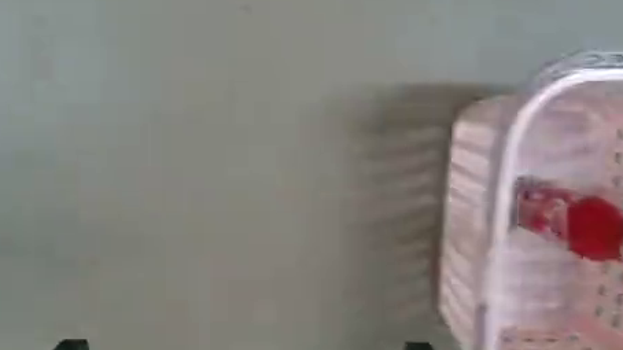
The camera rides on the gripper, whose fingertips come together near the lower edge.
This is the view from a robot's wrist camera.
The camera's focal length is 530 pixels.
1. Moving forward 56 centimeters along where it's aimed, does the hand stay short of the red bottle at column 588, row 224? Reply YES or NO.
NO
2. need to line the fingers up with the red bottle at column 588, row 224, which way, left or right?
right
